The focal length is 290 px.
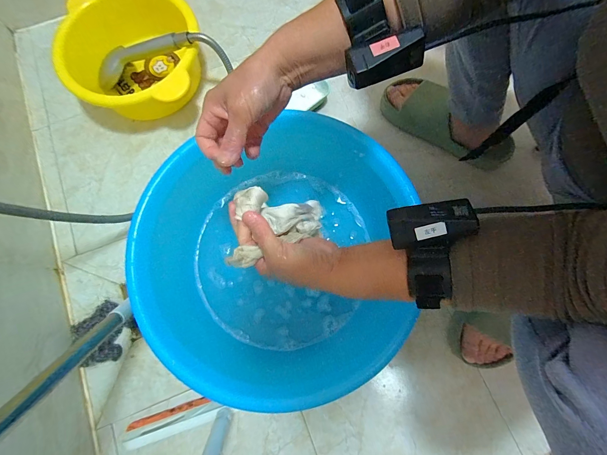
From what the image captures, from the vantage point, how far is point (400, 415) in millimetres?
477

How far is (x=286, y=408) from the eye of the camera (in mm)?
356

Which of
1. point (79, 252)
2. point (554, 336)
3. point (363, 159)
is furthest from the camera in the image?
point (79, 252)

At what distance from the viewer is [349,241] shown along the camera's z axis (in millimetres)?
529

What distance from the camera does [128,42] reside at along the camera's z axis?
0.625m

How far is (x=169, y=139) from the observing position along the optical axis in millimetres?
615

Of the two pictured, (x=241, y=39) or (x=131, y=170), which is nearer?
(x=131, y=170)

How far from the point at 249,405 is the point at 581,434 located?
30.8 centimetres

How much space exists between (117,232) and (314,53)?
1.663ft

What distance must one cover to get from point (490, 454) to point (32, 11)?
1.282 meters

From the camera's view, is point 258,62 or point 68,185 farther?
point 68,185

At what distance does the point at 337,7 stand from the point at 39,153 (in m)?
0.678

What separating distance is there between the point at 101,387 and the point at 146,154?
1.452 feet

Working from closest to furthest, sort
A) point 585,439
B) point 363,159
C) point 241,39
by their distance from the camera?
1. point 585,439
2. point 363,159
3. point 241,39

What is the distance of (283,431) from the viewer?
47.9cm

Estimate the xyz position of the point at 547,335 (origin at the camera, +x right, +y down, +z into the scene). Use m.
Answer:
(0.185, 0.082, 0.220)

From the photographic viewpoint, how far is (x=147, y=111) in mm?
620

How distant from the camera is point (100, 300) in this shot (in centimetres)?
53.0

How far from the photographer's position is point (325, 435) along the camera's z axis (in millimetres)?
473

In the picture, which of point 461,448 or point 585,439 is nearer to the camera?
point 585,439

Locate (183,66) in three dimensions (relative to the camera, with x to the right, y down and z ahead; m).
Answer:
(-0.217, -0.292, 0.528)

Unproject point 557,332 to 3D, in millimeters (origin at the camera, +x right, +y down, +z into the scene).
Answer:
(190, 78, 217)

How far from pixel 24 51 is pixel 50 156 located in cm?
30.9
